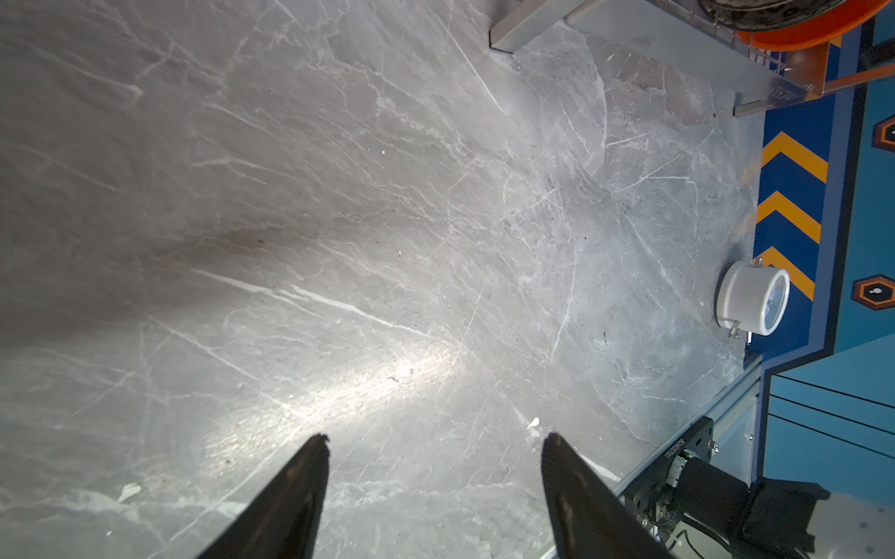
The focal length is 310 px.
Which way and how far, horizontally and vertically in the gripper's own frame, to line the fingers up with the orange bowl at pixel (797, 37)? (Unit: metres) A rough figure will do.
0.30 metres right; 0.14 metres up
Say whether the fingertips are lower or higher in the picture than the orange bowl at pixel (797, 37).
lower
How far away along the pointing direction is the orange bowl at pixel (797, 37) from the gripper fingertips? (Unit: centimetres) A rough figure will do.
26 centimetres
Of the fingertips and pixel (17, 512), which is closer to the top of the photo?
the fingertips
